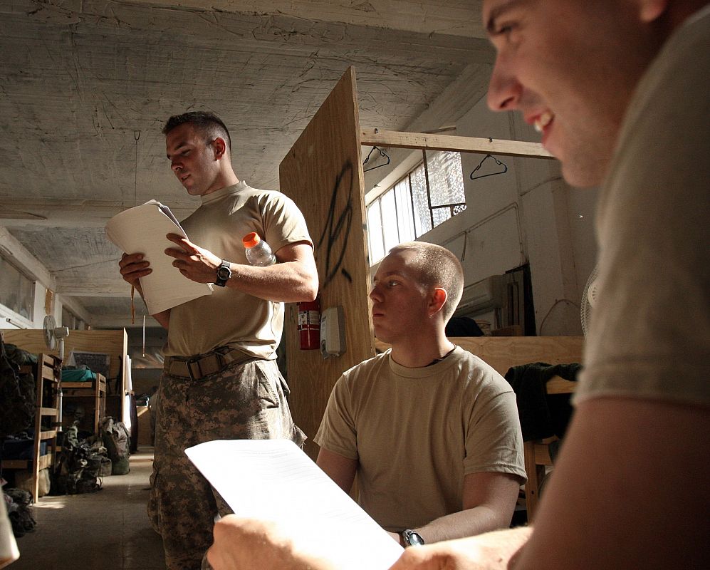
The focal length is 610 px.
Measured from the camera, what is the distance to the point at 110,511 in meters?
5.46

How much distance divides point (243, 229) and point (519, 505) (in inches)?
86.3

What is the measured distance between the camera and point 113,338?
10125 millimetres

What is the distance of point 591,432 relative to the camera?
32cm

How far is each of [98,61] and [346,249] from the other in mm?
3705

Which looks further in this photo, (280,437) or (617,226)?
(280,437)

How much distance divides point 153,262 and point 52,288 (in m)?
13.0

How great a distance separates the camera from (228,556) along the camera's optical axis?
0.74 metres

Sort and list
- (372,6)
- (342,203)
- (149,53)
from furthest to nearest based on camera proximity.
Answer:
(149,53) → (372,6) → (342,203)

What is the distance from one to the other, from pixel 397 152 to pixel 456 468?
6.53 metres

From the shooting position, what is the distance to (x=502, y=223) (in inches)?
227

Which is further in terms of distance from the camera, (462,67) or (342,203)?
(462,67)

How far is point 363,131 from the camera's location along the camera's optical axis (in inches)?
138

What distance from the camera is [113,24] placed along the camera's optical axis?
4238 millimetres

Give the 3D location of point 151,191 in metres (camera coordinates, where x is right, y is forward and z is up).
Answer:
(-2.89, 8.70, 1.33)

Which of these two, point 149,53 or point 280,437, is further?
point 149,53

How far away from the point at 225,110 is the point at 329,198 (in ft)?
11.5

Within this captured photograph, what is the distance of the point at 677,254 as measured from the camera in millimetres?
292

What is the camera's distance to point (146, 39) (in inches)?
213

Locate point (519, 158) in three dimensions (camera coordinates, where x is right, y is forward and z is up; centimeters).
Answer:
(149, 556, 115)

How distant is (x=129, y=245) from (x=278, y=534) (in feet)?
5.34

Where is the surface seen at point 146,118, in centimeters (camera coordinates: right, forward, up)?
(-229, 673, 182)

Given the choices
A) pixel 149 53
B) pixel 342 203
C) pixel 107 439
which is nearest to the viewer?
pixel 342 203
